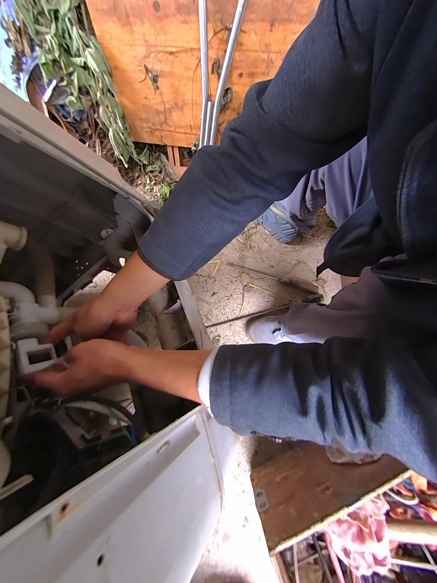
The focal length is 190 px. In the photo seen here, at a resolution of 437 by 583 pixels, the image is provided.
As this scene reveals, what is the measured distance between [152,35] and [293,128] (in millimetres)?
618

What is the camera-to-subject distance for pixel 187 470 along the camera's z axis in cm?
18.5

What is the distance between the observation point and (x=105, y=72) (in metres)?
0.524

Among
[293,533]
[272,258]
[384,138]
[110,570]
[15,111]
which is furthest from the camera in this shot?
[272,258]

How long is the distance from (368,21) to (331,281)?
2.038 feet

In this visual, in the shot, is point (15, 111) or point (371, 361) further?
point (15, 111)

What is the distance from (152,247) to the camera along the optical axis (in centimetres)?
26.5

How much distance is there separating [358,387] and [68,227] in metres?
0.614

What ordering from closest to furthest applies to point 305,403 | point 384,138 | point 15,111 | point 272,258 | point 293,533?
1. point 384,138
2. point 305,403
3. point 15,111
4. point 293,533
5. point 272,258

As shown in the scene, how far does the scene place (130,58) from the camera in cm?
51.1

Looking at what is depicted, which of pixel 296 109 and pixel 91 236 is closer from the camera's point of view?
pixel 296 109

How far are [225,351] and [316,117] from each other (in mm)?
249

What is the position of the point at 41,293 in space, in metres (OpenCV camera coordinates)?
(-0.326, 0.004, 0.352)

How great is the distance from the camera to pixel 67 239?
0.488 metres

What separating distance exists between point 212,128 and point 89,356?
663 mm

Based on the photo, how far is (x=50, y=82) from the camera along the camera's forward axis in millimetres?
552

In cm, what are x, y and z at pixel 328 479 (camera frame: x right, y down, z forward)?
(20.8, 35.7, 36.4)

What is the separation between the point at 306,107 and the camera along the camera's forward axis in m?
0.159

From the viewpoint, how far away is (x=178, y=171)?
0.731 metres

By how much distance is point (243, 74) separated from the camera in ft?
1.656

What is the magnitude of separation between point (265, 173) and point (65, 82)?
768mm

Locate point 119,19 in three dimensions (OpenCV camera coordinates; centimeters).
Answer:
(-23.6, -65.0, 45.8)

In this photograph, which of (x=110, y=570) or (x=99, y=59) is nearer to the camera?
(x=110, y=570)
